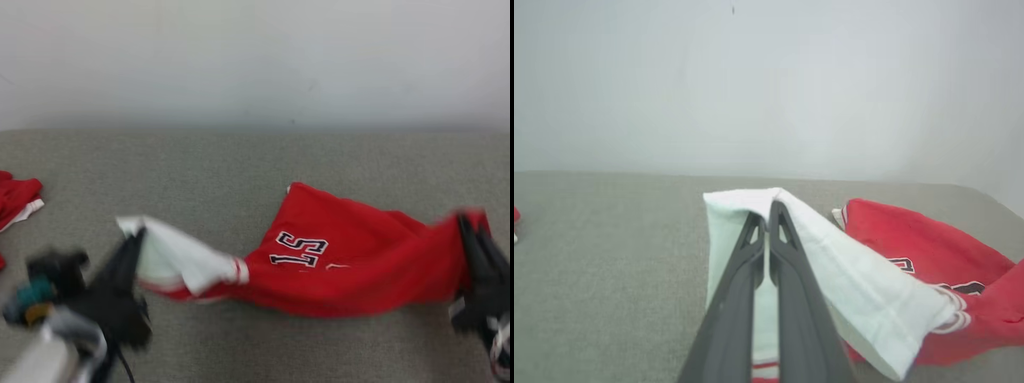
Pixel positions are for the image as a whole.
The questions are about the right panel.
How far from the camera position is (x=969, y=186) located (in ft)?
2.773

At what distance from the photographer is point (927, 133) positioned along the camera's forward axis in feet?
2.275

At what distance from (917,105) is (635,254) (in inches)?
27.19

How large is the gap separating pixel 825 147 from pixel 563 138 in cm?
55.7

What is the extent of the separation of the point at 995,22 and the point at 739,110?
0.615 m

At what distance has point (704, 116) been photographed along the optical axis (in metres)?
0.530

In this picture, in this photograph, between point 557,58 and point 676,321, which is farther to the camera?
point 557,58

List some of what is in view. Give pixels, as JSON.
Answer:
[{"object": "white side panel", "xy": [848, 287]}]

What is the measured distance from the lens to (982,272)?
0.315m

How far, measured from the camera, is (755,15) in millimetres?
465

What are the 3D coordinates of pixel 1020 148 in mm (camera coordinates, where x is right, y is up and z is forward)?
(809, 139, 816)

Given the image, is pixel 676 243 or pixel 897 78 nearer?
pixel 676 243

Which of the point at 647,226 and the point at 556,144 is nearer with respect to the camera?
the point at 647,226

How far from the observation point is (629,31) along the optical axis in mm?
428

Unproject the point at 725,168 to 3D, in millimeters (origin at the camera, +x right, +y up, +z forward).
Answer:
(-102, 52, 600)

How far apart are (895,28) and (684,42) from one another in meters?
0.420

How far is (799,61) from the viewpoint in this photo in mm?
524

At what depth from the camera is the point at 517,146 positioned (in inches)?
18.30
